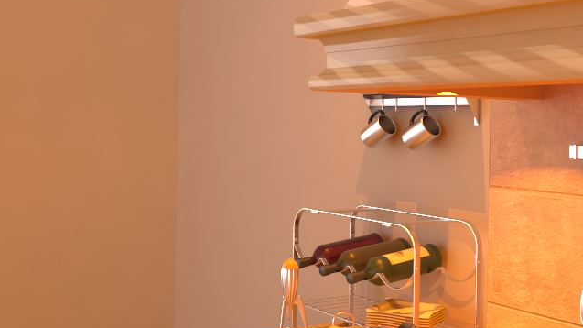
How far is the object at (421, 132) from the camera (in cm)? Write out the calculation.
Edges: (405, 145), (433, 118)
Physical span ≈ 10.1 cm
Span in the image = sqrt((433 - 405)^2 + (145 - 118)^2) = 39 px
Focal length ≈ 810 px
Distance = focal length * physical span / span in the image = 810 * 10.1 / 39 = 209.8 cm
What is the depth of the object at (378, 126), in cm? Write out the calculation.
Edges: (363, 143), (389, 117)
Physical span ≈ 10.1 cm
Span in the image = sqrt((389 - 363)^2 + (143 - 117)^2) = 37 px
Distance = focal length * physical span / span in the image = 810 * 10.1 / 37 = 221.1 cm
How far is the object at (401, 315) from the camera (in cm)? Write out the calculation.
Edges: (365, 314), (446, 313)
Physical span ≈ 19.8 cm
Span in the image = sqrt((446 - 365)^2 + (314 - 313)^2) = 81 px
Distance = focal length * physical span / span in the image = 810 * 19.8 / 81 = 198.0 cm
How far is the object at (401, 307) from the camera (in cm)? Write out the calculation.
Edges: (369, 307), (445, 311)
Physical span ≈ 18.9 cm
Span in the image = sqrt((445 - 369)^2 + (311 - 307)^2) = 76 px
Distance = focal length * physical span / span in the image = 810 * 18.9 / 76 = 201.4 cm
